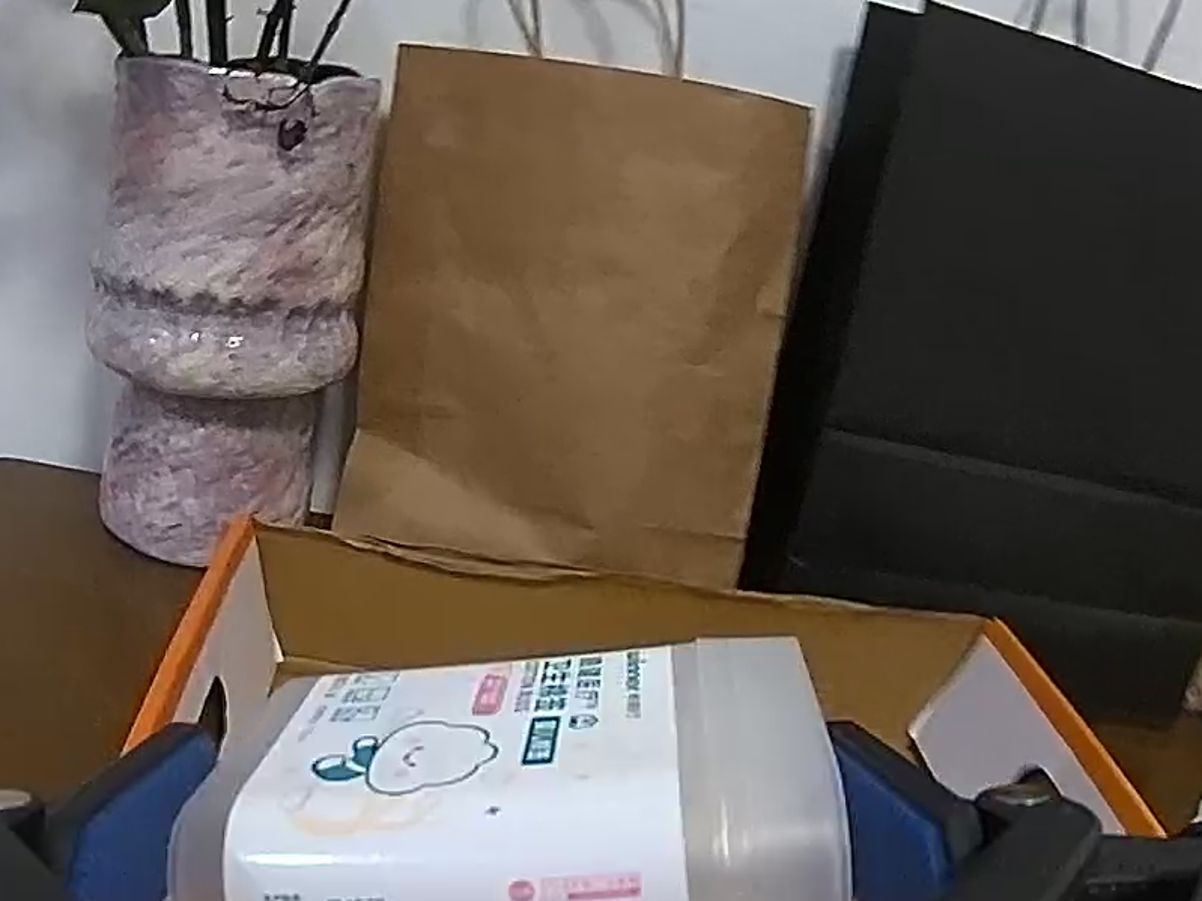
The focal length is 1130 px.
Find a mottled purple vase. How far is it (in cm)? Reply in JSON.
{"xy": [239, 181], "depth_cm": 45.6}
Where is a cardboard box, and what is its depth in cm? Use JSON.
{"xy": [282, 602], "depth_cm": 45.1}
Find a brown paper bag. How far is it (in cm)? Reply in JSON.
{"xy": [582, 256], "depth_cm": 52.3}
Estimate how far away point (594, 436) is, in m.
0.540
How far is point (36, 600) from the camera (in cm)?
47.8
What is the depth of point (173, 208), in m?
0.458
